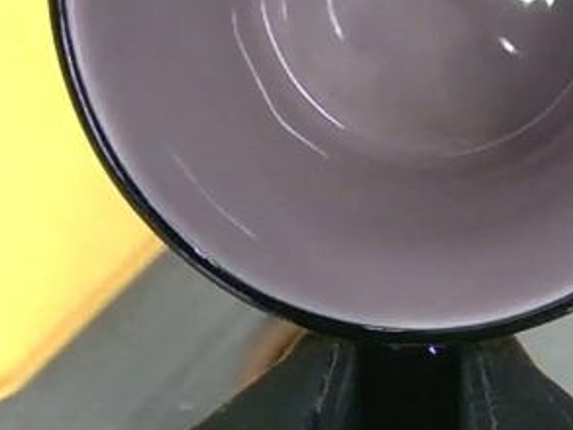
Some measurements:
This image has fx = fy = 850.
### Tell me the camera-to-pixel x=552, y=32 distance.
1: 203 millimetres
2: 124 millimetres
2

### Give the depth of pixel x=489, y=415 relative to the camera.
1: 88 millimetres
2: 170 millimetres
1

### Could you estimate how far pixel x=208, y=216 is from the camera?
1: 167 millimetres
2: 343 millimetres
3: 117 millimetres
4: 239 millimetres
3

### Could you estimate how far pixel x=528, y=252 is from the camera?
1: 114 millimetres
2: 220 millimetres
1

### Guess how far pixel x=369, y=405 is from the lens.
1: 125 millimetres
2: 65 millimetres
1

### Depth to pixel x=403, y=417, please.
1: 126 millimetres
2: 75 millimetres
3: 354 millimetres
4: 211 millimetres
1

